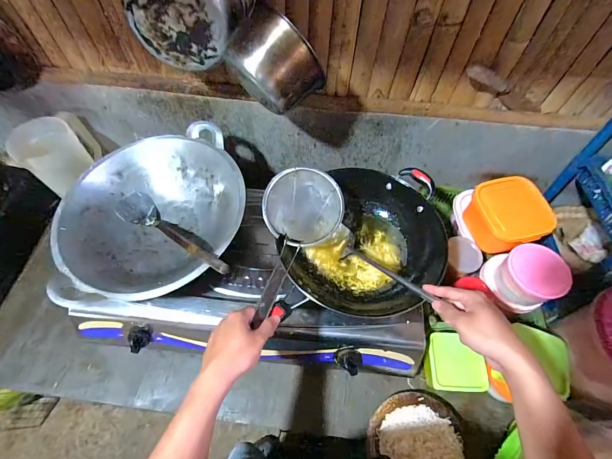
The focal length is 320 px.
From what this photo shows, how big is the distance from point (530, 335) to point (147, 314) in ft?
2.379

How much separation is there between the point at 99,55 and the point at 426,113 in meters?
0.701

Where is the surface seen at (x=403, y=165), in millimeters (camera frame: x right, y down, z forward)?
(247, -163, 812)

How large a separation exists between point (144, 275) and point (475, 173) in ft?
2.580

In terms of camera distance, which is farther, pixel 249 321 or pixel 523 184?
pixel 523 184

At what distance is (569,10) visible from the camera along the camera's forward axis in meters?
0.510

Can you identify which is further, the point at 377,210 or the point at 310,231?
the point at 377,210

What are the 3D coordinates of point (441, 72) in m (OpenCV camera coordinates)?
(0.260, -0.302, 0.614)

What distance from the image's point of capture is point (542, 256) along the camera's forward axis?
622 millimetres

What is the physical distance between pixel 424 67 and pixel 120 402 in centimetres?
89.7

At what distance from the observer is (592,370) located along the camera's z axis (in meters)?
0.584

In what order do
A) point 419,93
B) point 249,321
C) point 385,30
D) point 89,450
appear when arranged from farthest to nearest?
point 89,450, point 419,93, point 385,30, point 249,321

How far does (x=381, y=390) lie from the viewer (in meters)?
0.673

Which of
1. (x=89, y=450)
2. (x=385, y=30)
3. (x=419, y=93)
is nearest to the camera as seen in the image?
(x=385, y=30)

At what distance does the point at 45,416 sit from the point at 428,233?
1.482 meters

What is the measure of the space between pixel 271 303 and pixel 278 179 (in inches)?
9.14

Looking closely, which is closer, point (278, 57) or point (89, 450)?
point (278, 57)

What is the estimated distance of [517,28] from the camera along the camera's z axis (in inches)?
21.28

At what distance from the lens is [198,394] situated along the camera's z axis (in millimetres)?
371

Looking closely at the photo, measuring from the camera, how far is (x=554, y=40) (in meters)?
0.550

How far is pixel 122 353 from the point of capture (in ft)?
2.249

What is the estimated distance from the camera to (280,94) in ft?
1.699

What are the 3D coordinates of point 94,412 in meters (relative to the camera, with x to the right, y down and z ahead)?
(-0.786, 0.679, 1.191)
